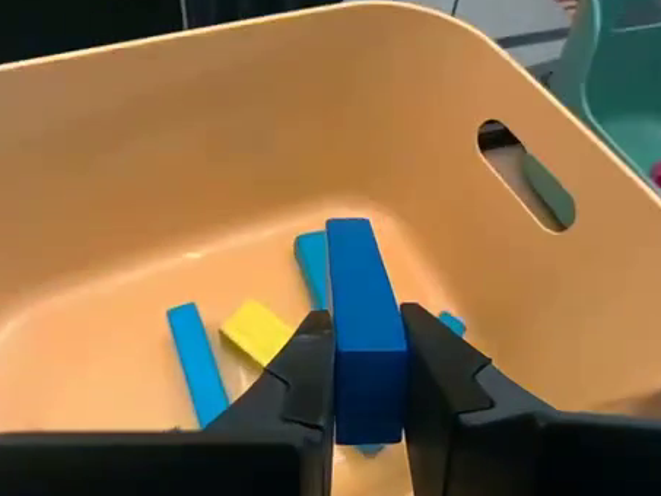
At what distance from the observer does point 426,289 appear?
26.7cm

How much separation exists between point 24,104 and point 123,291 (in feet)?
0.355

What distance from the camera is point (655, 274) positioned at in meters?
0.162

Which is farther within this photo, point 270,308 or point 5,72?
point 270,308

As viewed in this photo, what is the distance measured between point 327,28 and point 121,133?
0.098 m

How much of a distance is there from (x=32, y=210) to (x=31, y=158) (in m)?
0.029

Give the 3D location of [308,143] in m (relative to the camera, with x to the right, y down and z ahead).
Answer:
(-0.012, -0.054, 0.248)

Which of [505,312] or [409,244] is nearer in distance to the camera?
[505,312]

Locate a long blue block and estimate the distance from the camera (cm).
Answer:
[361, 326], 9.3 cm

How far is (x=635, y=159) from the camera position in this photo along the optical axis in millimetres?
356

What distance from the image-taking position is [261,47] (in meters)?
0.197

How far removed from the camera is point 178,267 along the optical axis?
0.257 metres

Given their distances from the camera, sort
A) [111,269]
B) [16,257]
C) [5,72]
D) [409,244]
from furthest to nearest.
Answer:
[409,244] → [111,269] → [16,257] → [5,72]

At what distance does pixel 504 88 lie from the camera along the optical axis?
20.2cm

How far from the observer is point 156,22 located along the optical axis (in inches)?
46.56

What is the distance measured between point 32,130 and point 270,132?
4.03 inches

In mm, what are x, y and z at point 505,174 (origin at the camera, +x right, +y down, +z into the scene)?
(121, -51, 337)

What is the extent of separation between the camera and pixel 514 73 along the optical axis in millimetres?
196
